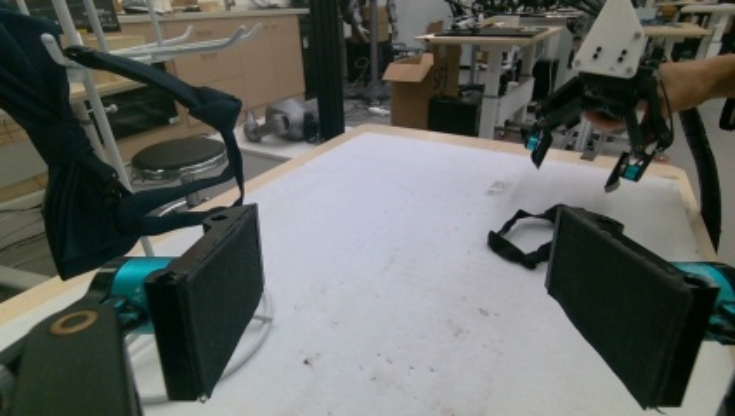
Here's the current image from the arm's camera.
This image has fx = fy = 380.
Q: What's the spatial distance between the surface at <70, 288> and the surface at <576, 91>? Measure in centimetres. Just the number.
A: 54.5
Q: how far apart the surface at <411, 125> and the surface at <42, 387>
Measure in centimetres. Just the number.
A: 245.2
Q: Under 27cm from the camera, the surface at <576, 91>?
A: no
